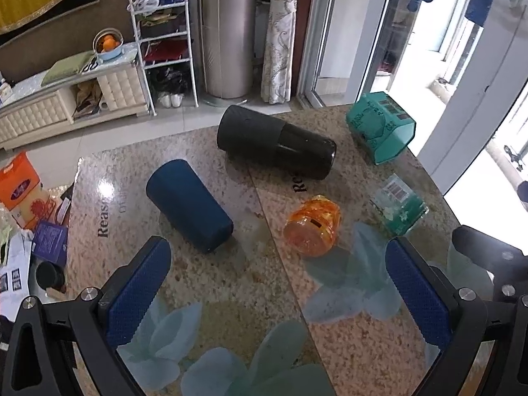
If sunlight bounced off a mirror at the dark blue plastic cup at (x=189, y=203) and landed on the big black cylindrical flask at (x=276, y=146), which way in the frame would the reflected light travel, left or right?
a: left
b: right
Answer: b
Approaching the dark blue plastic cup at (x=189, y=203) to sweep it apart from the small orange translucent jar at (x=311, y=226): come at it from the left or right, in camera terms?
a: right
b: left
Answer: a
